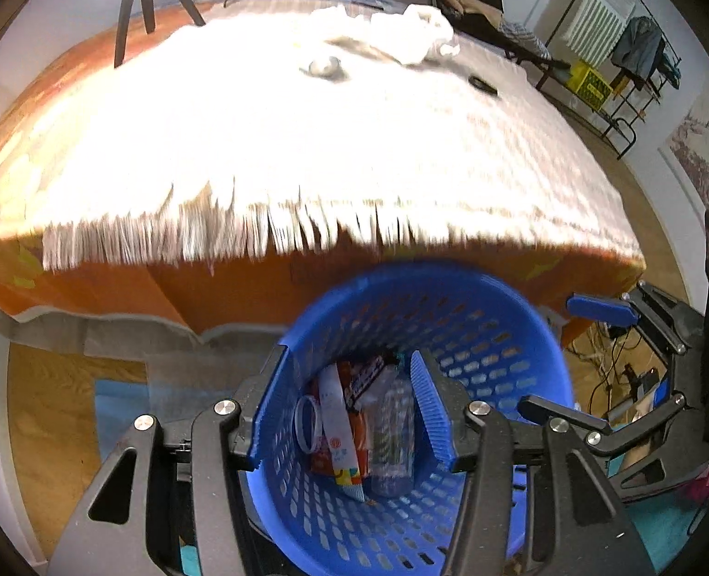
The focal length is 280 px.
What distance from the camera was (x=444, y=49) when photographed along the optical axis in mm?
231

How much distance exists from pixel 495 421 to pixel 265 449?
0.217ft

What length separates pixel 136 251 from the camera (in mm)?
111

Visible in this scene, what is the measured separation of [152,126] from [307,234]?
0.449 feet

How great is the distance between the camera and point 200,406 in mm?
333

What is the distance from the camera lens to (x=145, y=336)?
33.6 centimetres

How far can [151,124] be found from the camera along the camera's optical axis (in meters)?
0.128

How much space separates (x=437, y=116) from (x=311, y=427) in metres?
0.360

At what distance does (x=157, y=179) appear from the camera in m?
0.115

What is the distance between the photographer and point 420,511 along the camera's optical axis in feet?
0.767

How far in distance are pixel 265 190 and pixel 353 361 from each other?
0.272m

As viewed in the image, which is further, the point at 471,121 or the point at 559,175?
the point at 559,175

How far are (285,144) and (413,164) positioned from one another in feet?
0.251

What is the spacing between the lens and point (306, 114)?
15.5 centimetres

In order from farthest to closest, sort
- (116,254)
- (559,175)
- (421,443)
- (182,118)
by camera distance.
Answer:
(421,443) > (559,175) > (182,118) > (116,254)

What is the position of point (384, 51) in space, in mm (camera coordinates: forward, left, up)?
(225, -33, 251)

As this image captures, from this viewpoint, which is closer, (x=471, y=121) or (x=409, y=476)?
(x=471, y=121)

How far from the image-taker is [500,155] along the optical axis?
19.6 cm

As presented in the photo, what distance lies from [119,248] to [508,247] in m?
0.231

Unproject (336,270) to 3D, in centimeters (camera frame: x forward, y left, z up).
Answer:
(17.5, 1.1, 1.1)

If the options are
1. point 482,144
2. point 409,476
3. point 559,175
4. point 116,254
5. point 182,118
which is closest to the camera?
point 116,254

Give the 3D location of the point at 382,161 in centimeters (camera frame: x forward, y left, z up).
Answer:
(15.2, -1.6, 7.3)

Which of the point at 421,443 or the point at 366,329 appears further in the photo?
the point at 421,443
